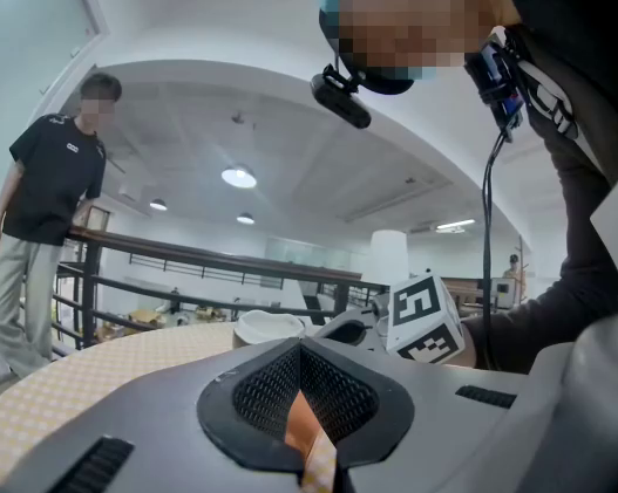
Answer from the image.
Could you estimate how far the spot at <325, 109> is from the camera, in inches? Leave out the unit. 43.2
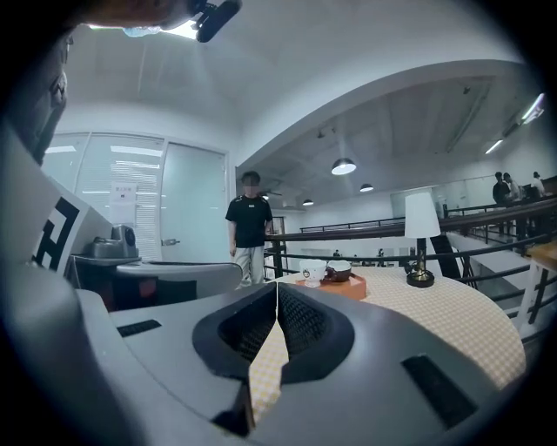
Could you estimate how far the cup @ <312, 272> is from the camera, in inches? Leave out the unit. 18.5
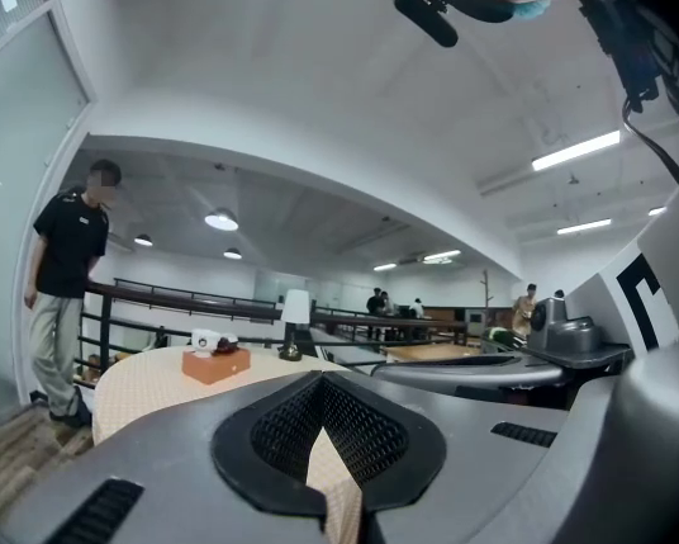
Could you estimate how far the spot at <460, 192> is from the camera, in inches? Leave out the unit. 109.6
